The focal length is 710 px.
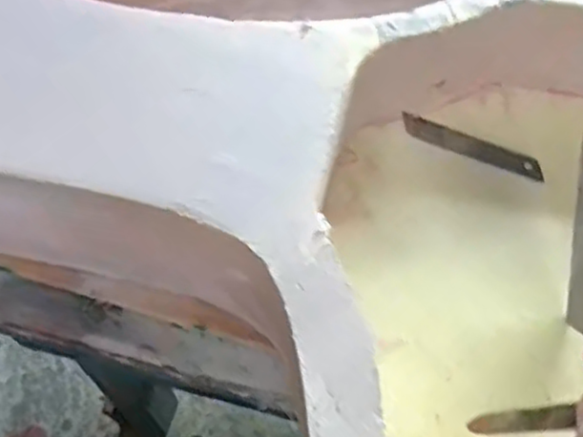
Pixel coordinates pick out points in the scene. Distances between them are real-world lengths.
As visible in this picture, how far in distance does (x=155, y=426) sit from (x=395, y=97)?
84.4 cm

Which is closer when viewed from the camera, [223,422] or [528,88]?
[528,88]

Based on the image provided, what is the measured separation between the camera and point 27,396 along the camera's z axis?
3.850 feet

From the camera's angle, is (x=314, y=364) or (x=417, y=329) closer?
(x=314, y=364)

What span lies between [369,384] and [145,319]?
20.8cm

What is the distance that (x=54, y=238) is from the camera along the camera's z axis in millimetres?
453

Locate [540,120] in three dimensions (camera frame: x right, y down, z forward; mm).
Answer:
(176, -69, 499)

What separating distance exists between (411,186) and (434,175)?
0.019 meters

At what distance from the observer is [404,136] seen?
48.9 cm

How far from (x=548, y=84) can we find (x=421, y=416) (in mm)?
260

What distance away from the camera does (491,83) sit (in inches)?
20.15

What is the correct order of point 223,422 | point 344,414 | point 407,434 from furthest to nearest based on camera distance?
1. point 223,422
2. point 407,434
3. point 344,414

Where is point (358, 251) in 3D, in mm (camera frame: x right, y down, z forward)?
(43, 21, 453)

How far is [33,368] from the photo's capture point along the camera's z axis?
3.911 feet

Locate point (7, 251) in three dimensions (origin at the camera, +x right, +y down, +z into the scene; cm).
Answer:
(-19.0, 2.2, 47.5)

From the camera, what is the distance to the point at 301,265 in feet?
1.167

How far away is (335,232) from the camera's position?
45.6 centimetres

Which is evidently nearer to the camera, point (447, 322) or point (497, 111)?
point (447, 322)

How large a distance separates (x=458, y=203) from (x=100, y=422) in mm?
877

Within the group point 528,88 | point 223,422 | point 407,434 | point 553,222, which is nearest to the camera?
point 407,434

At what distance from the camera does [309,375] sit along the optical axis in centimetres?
33.4

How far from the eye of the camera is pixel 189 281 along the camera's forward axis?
0.476 metres

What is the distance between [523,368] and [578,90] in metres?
0.215
